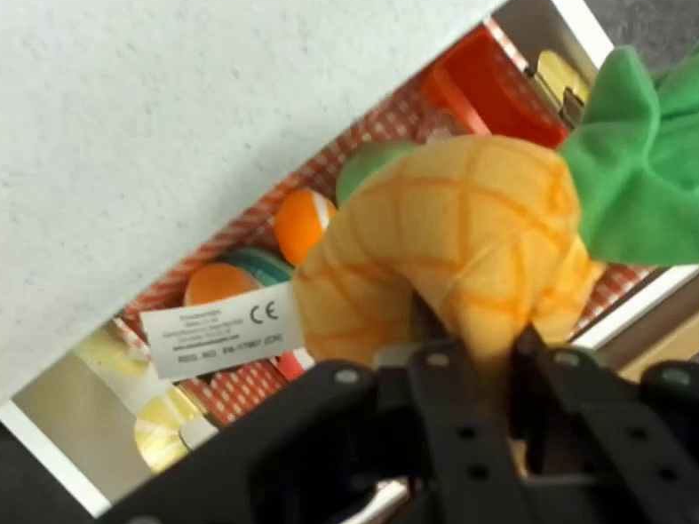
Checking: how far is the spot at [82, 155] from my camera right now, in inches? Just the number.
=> 10.8
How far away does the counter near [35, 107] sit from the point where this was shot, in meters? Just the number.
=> 0.268
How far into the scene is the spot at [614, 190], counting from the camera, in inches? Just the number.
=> 6.7
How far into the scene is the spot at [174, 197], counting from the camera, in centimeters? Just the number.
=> 28.0
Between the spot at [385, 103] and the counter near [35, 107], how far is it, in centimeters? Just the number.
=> 21.6
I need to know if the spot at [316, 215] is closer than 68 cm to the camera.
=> yes
